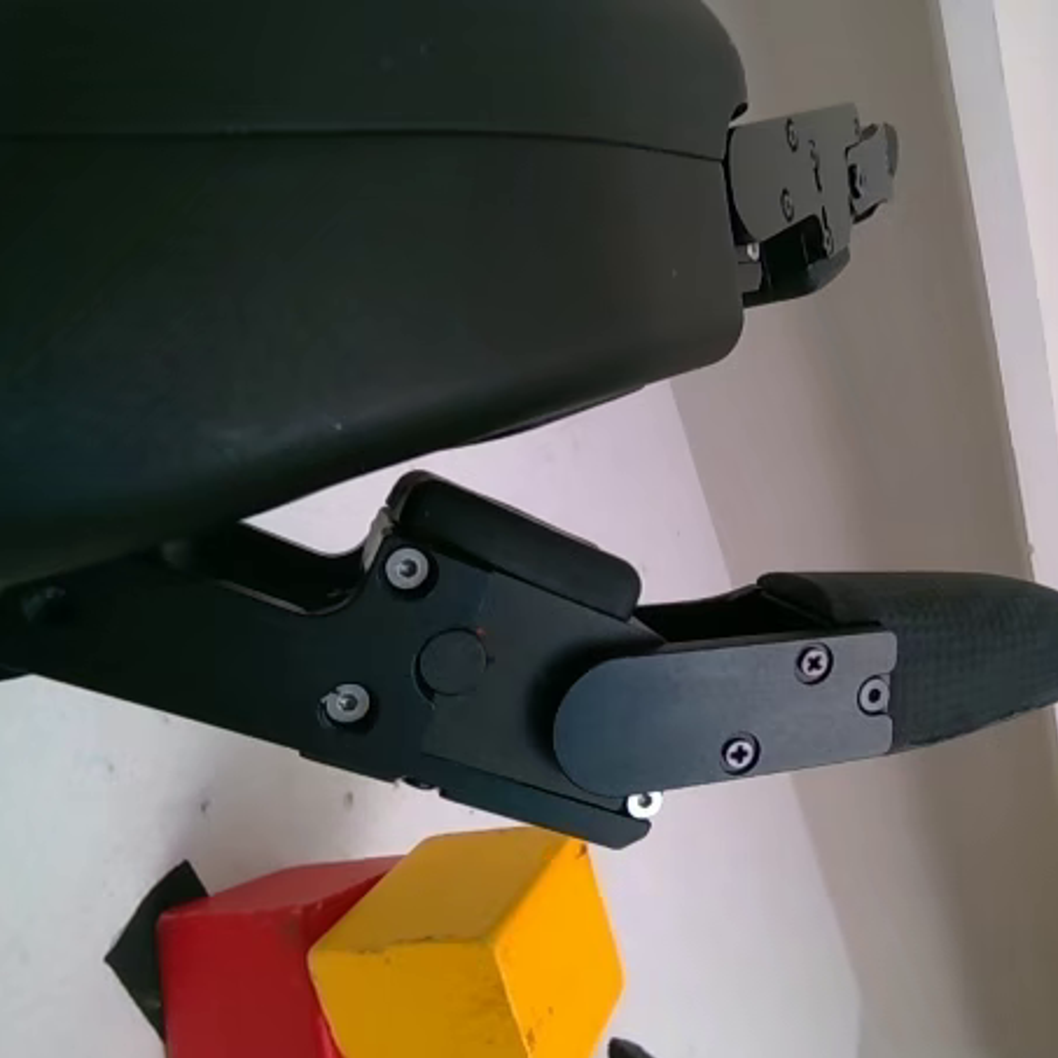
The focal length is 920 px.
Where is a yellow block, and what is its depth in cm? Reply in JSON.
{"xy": [468, 982], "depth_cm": 17.5}
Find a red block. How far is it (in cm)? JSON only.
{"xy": [251, 1052], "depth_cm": 19.0}
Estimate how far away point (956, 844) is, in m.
0.81
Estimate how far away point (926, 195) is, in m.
0.60
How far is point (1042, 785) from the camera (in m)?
0.77
